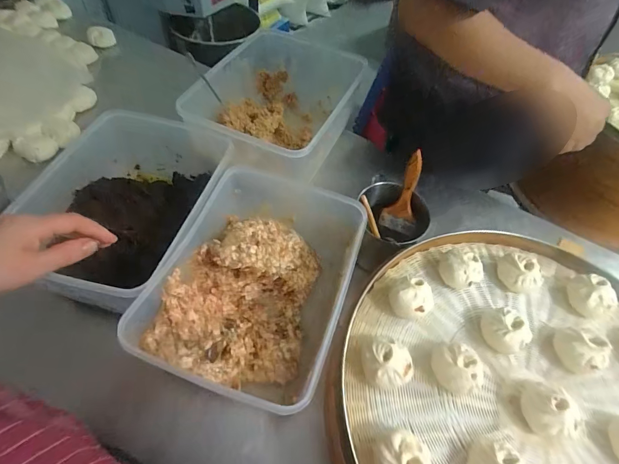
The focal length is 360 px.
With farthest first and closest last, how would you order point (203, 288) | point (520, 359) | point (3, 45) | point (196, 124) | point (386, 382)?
1. point (3, 45)
2. point (196, 124)
3. point (203, 288)
4. point (520, 359)
5. point (386, 382)

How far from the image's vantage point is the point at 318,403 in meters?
0.580

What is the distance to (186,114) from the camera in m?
0.620

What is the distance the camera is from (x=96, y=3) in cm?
171.3

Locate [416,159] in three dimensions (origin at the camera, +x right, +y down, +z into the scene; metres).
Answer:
(0.170, -0.116, 0.566)

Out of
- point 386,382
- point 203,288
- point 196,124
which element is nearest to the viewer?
point 386,382

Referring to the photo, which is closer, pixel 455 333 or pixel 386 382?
pixel 386 382

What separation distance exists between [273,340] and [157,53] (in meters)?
0.942

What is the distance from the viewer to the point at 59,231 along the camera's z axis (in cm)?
35.4

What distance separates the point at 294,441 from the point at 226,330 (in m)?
0.222

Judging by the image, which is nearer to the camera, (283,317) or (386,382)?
(386,382)

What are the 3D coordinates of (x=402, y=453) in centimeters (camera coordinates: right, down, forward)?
(9.5, 22.9, 36.6)

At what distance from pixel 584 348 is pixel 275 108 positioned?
0.717 metres

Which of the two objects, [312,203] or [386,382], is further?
[312,203]

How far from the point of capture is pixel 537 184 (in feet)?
3.339

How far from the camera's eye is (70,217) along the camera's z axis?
36.0cm

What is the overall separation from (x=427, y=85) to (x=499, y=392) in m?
0.555

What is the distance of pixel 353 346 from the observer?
0.481 m

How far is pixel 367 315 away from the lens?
0.509 meters

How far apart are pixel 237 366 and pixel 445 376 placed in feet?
0.870

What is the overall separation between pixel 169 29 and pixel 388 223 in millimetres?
1571

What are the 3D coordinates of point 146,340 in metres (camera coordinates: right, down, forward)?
(-0.203, 0.135, 0.442)

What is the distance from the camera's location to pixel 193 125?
625mm
